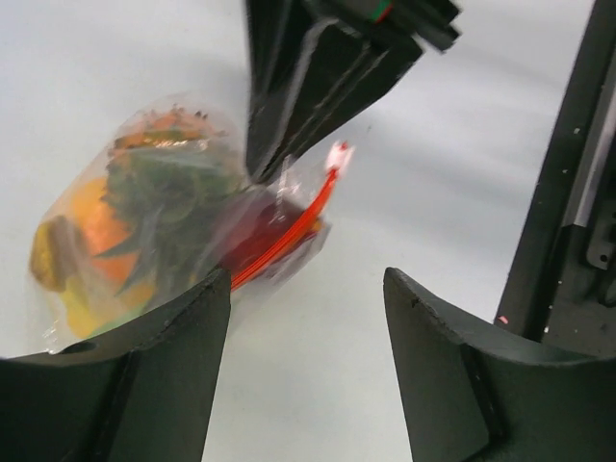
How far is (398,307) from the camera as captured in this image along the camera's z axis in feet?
0.406

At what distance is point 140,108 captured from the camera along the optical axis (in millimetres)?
374

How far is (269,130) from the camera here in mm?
151

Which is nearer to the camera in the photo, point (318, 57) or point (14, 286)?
point (318, 57)

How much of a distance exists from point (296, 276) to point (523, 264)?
0.683 ft

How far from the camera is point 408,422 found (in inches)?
4.44

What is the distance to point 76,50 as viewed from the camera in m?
0.388

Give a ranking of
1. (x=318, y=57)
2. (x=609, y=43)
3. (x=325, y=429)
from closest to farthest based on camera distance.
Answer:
1. (x=318, y=57)
2. (x=325, y=429)
3. (x=609, y=43)

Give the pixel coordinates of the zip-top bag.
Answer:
(145,212)

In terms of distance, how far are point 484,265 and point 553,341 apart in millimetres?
86

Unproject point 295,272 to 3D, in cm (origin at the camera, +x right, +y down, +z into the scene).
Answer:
(-1.0, 4.2, 34.0)

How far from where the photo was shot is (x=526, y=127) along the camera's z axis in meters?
0.351

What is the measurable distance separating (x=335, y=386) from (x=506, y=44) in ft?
1.197

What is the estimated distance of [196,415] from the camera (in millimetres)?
104

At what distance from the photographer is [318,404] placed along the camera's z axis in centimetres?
32.2

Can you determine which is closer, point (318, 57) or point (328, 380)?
point (318, 57)

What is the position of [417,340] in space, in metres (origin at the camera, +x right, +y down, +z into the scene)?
(0.031, 0.032, 0.103)

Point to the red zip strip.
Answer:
[288,232]

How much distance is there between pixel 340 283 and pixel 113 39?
1.117 feet
